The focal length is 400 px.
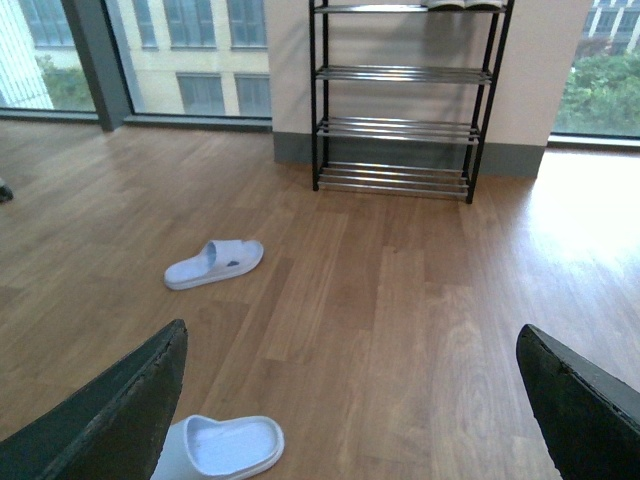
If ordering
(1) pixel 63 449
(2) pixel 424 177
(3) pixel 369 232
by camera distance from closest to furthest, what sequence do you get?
1. (1) pixel 63 449
2. (3) pixel 369 232
3. (2) pixel 424 177

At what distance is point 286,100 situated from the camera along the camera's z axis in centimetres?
141.5

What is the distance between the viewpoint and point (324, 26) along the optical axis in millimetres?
1218

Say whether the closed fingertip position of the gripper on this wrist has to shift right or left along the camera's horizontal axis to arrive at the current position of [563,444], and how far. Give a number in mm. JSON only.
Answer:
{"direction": "right", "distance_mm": 42}

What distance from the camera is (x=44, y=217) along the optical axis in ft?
3.902

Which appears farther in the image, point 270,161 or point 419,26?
point 270,161

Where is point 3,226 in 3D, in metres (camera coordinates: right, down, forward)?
(-0.923, -0.053, 1.148)

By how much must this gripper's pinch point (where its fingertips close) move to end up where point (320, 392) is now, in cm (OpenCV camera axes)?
(-0.7, 23.0, 57.9)

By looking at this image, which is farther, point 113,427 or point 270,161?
point 270,161

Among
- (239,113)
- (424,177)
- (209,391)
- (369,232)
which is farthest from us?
(239,113)

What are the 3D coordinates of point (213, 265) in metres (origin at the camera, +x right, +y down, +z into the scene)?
(-0.247, 0.048, 0.921)

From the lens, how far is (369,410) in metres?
0.650

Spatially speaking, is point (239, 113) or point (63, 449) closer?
point (63, 449)

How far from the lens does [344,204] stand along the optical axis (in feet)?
4.081

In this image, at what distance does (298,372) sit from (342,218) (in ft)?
1.838

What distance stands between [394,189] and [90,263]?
35.90 inches

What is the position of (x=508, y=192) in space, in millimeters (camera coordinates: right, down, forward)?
(621, -173, 1308)

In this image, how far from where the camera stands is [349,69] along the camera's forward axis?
125.9 centimetres

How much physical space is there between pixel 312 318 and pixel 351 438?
0.883 feet

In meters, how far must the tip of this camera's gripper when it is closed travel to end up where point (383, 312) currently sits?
0.761

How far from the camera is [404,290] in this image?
0.900 metres

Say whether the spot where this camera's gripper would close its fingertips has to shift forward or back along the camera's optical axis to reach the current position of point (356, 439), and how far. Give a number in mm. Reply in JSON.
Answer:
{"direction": "forward", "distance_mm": 510}

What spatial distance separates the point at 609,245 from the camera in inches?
40.99

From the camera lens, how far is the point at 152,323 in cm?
81.7

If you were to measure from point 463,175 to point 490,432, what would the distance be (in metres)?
0.986

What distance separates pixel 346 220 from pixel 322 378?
556 mm

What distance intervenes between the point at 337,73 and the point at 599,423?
50.49 inches
